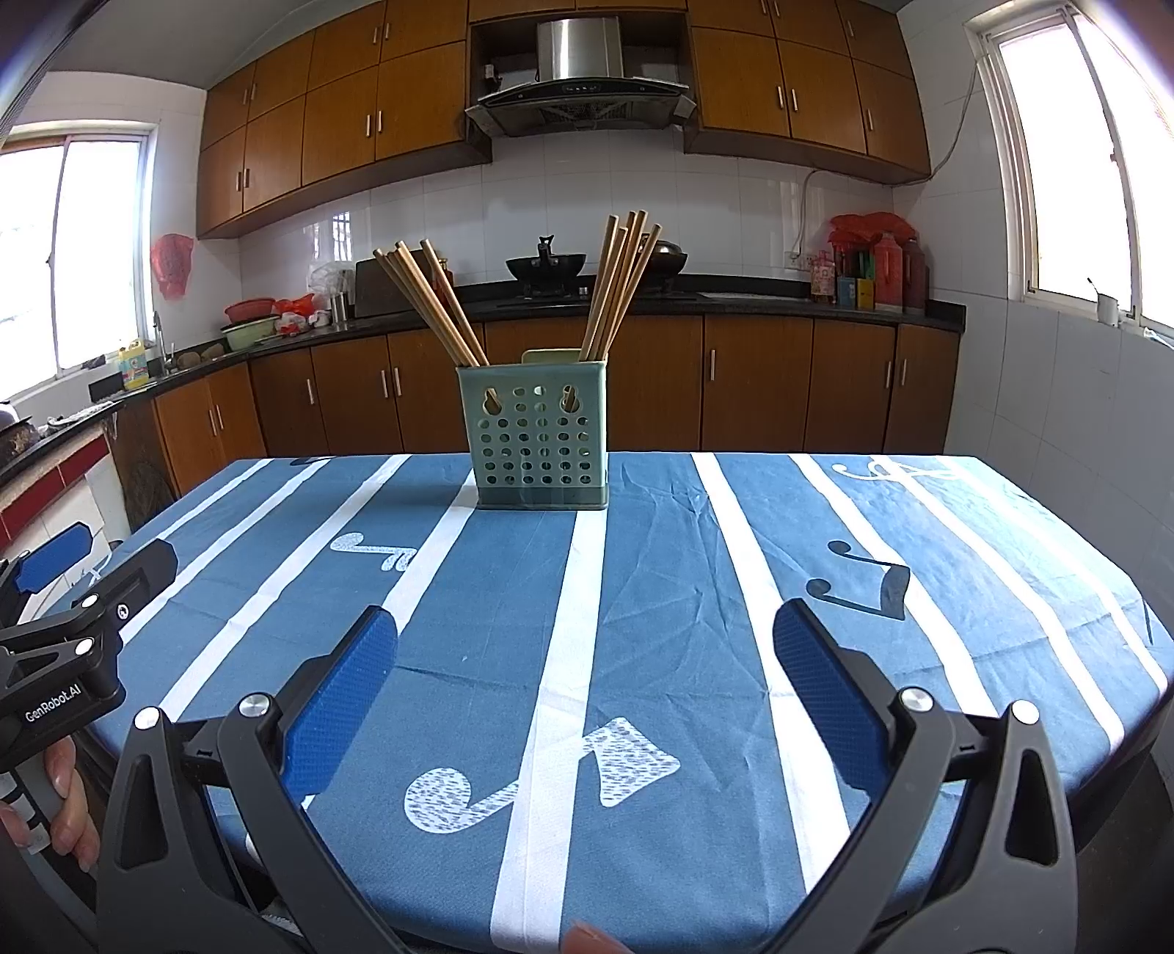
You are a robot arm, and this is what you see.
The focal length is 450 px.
Does the perforated green holder near [536, 419] fit in 9 cm of space side to side?
A. Yes
B. No
Answer:
B
farther from camera: the blue-and-white striped cloth near [588, 737] or the perforated green holder near [536, 419]?
A. the blue-and-white striped cloth
B. the perforated green holder
Answer:
B
